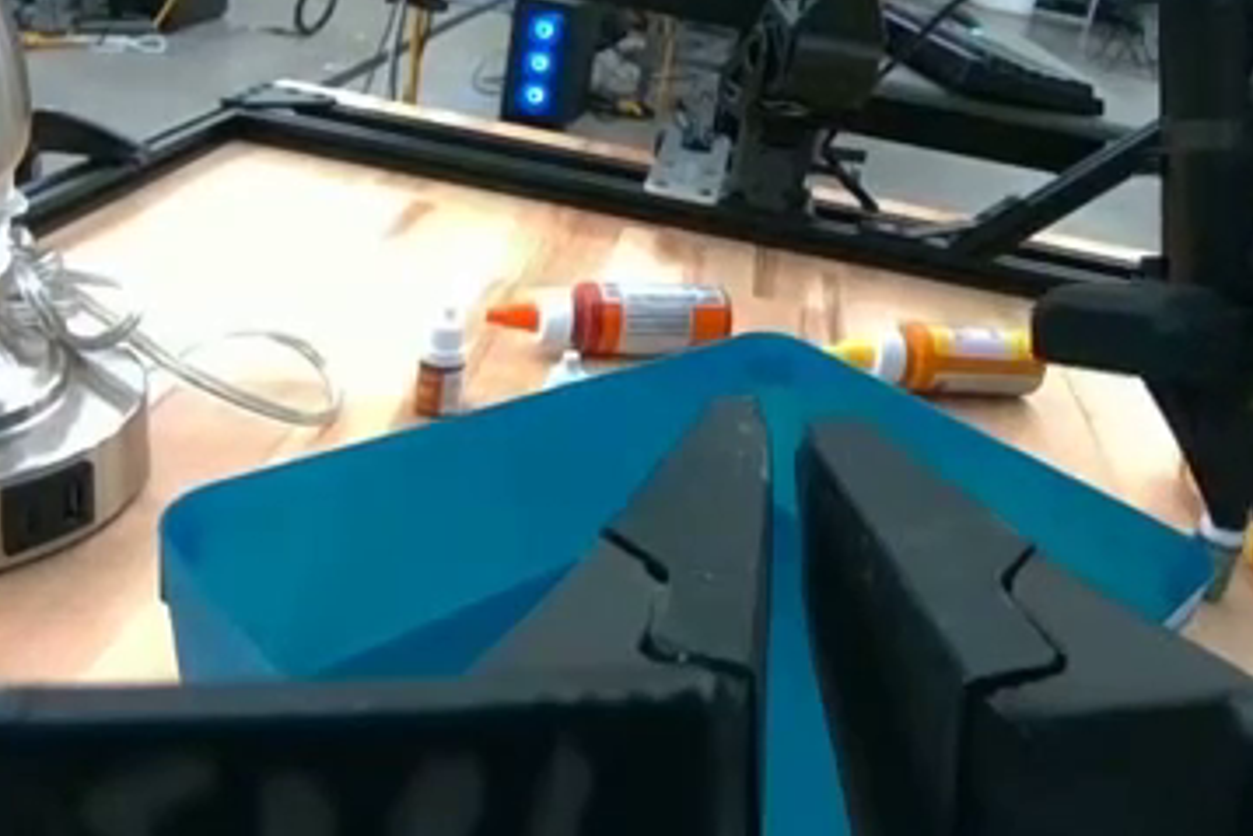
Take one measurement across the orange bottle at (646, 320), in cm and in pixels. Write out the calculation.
Actual span: about 13.3 cm
Edges: (488, 320), (733, 320)
Apparent span = 733 - 488 = 245 px
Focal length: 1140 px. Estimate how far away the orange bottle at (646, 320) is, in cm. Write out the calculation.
Distance = focal length * actual span / apparent span = 1140 * 13.3 / 245 = 61.9 cm
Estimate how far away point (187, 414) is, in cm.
49.5
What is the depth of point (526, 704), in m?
0.035
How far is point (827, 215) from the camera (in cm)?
92.7
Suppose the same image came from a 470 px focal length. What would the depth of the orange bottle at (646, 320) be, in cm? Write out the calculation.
Distance = focal length * actual span / apparent span = 470 * 13.3 / 245 = 25.5 cm
